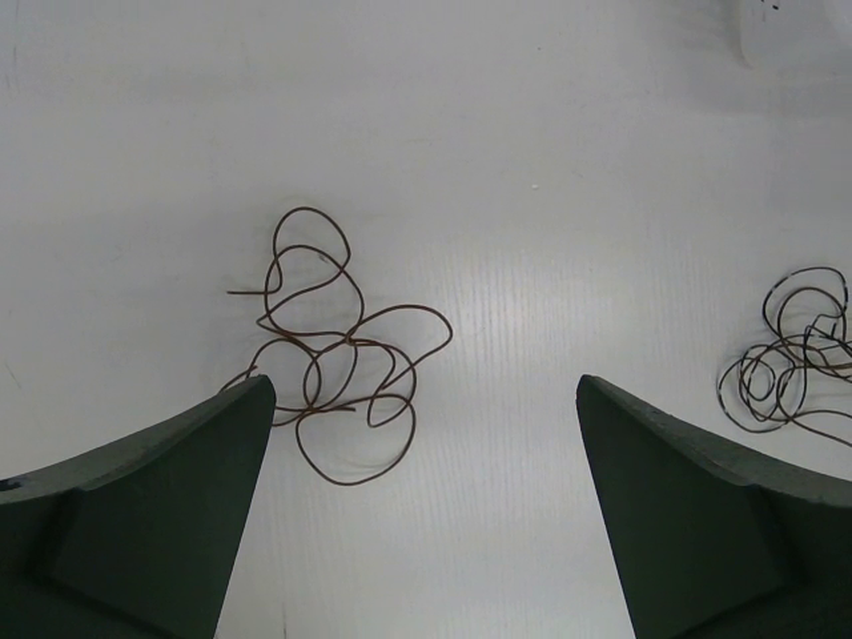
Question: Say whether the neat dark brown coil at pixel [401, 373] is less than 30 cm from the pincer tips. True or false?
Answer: true

